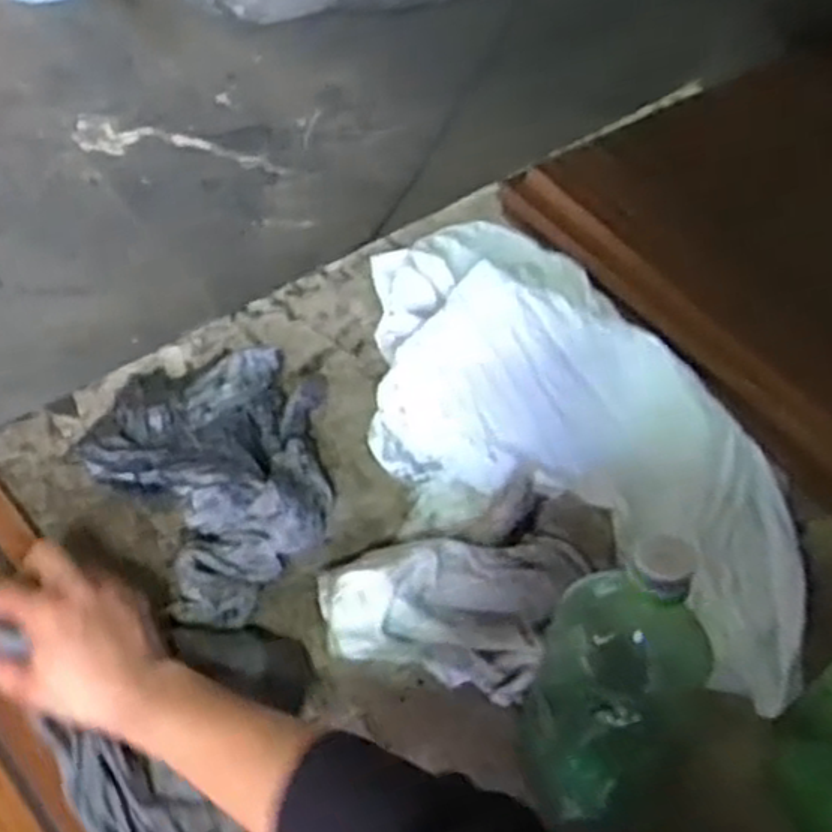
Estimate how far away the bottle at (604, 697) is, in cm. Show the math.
Endpoints: (682, 542), (550, 817)
Real size ~ 16.6 cm
Size in pixels = sqrt((682 - 550)**2 + (817 - 542)**2) = 305 px
Focal length ~ 990 px
Distance = focal length * real size / size in pixels = 990 * 16.6 / 305 = 53.9 cm
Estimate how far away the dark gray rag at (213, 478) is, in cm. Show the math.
Endpoints: (228, 350), (226, 627)
Real size ~ 19.3 cm
Size in pixels = sqrt((228 - 226)**2 + (627 - 350)**2) = 277 px
Distance = focal length * real size / size in pixels = 990 * 19.3 / 277 = 69.0 cm
